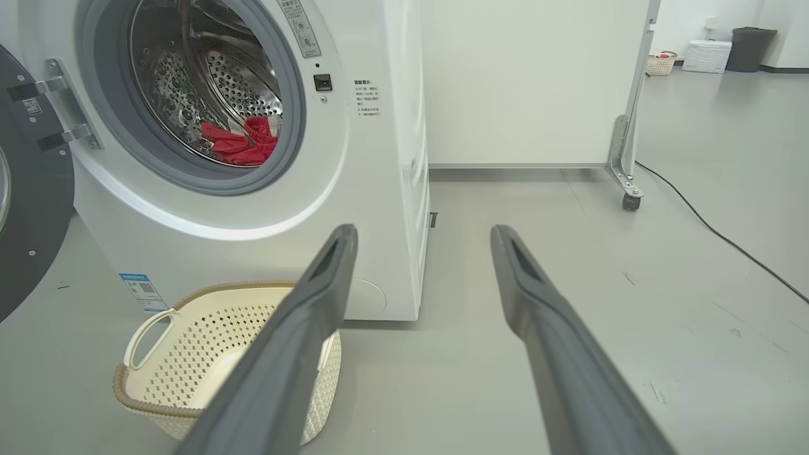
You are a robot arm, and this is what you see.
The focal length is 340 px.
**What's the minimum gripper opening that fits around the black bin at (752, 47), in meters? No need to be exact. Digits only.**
0.21

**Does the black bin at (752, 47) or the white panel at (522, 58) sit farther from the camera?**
black bin

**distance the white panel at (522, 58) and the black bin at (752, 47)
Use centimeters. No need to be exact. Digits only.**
247

